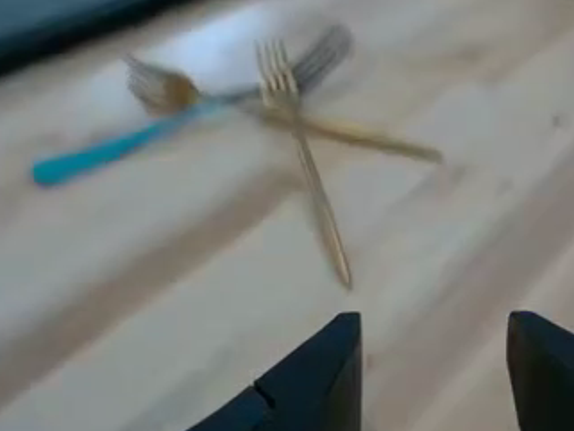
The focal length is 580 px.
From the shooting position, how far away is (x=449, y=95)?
0.379 meters

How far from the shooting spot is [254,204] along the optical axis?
0.321 metres

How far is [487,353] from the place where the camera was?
0.240 metres

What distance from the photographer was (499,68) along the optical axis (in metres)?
0.398

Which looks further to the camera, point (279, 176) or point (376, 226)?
point (279, 176)

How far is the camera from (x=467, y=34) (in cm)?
43.5

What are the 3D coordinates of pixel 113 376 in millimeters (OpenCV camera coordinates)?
(-71, 68, 254)

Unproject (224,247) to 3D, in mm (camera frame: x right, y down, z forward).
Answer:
(-30, 16, 300)

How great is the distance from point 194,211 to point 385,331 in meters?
0.125

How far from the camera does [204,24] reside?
0.469 m

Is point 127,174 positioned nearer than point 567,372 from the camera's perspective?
No

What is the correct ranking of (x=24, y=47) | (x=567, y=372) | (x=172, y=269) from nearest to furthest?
1. (x=567, y=372)
2. (x=172, y=269)
3. (x=24, y=47)

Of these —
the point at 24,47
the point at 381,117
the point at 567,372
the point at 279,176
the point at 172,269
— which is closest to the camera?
the point at 567,372

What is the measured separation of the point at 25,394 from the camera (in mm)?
253

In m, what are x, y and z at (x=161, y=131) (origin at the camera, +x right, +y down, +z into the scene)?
(-0.074, -0.051, 0.373)

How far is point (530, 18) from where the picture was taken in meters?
0.445

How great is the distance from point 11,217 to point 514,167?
0.907ft

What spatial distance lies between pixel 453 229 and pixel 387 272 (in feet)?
0.151

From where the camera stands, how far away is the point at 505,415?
220 millimetres

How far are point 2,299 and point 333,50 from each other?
0.260 meters

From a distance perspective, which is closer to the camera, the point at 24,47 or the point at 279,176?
the point at 279,176

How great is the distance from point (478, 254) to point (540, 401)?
0.676 ft

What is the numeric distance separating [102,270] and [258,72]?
185 mm
